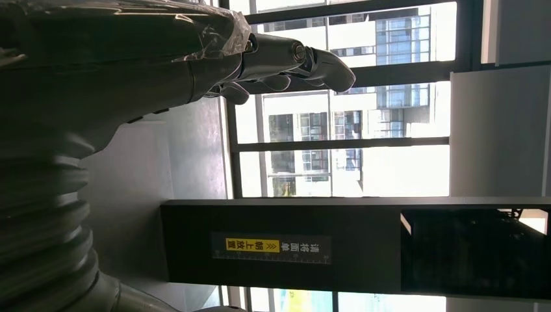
- the spot at column 524, row 261 depth (from camera): 38.1 cm
- camera-to-spot at column 508, row 238 distance: 38.5 cm
- the spot at column 494, row 245 distance from lens: 38.9 cm
- the spot at column 524, row 261 / the spot at column 499, row 244 distance: 3.6 cm
- range to the spot at column 529, row 228: 37.9 cm
